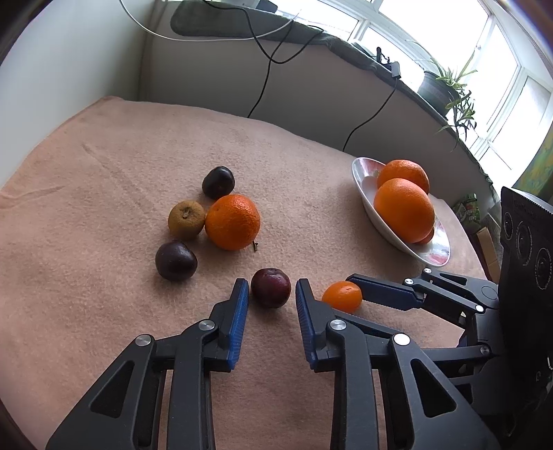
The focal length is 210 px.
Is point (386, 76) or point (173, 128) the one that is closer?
point (173, 128)

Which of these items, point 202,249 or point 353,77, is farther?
point 353,77

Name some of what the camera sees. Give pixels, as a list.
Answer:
- windowsill (311,38)

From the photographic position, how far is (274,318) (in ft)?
0.401

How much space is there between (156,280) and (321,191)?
0.182 meters

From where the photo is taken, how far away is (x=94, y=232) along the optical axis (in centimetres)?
11.0

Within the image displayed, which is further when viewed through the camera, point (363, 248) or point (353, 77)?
point (353, 77)

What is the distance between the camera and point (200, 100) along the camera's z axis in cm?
36.8

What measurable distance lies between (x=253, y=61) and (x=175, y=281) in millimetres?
408

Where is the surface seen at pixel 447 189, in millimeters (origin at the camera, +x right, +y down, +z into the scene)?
(694, -162, 622)

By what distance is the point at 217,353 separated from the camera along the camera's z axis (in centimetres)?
6.7

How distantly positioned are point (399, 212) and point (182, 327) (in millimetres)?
205

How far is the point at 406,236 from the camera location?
0.618 feet

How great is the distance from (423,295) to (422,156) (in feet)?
1.949

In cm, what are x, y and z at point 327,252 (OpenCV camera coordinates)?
(4.7, 1.9, 17.5)

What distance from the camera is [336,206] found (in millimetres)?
221

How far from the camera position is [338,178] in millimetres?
264

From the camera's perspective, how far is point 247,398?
86 mm
